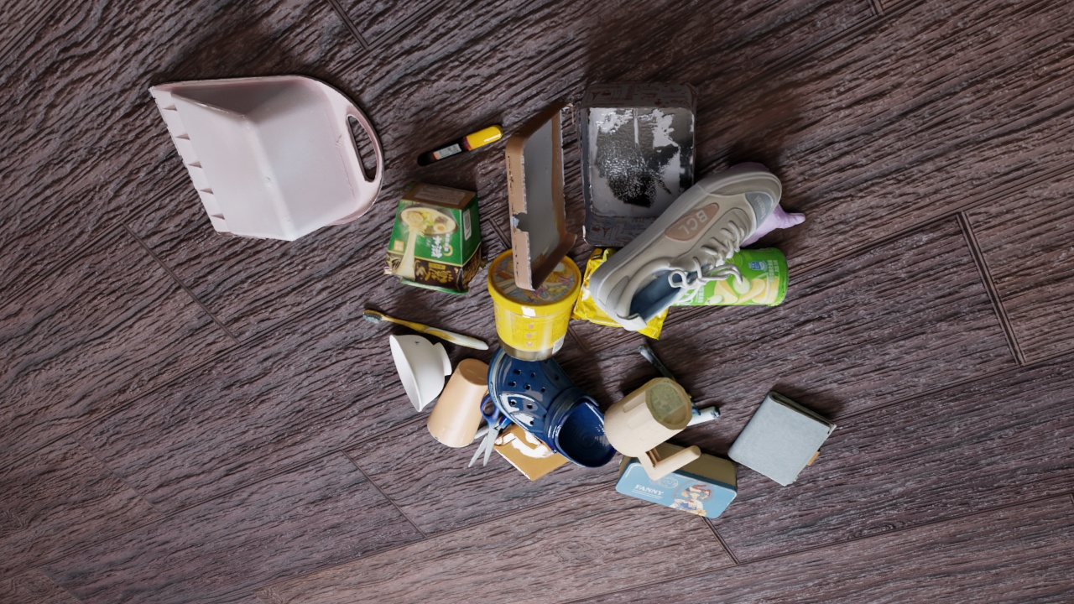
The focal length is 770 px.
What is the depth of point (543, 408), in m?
1.049
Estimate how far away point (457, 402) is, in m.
1.117
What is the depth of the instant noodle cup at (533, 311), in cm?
100.5
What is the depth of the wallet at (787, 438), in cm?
110.2
